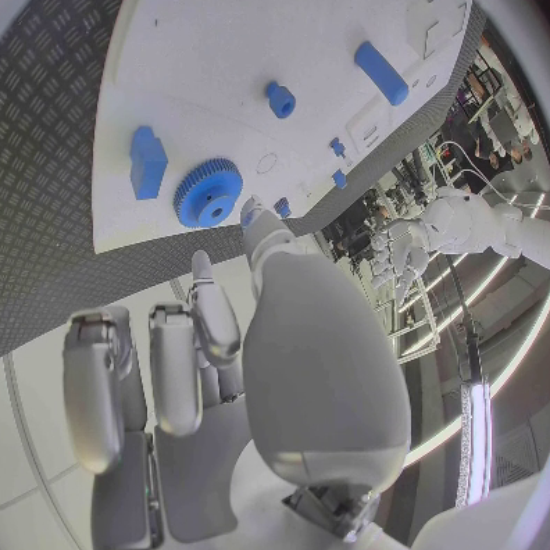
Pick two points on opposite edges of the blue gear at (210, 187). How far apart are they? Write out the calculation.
Actual span ≈ 5.5 cm
Opposite edges: (191, 226), (225, 158)
Span in pixels = sqrt((225 - 191)^2 + (226 - 158)^2) = 76 px
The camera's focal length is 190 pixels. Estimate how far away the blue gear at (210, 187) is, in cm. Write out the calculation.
Depth = focal length * actual span / span in pixels = 190 * 5.5 / 76 = 13.8 cm
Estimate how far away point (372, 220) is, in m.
1.597
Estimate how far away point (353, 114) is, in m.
0.157
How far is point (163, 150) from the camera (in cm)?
7.5
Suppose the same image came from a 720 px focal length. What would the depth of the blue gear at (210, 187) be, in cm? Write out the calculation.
Depth = focal length * actual span / span in pixels = 720 * 5.5 / 76 = 52.1 cm
